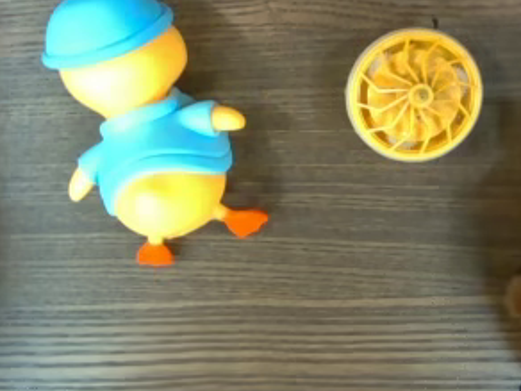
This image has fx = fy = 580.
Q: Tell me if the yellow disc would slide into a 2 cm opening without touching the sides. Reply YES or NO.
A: NO
